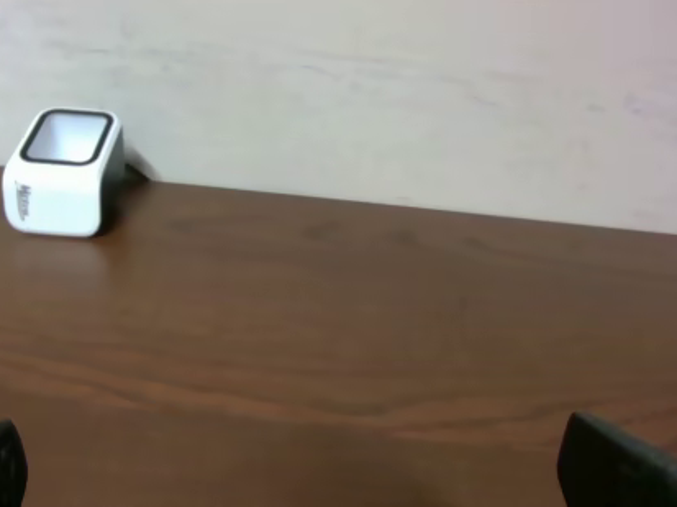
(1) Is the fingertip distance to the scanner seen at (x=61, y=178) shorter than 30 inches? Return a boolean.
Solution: true
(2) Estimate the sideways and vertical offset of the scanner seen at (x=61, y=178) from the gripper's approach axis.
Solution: left 7.6 inches / down 1.7 inches
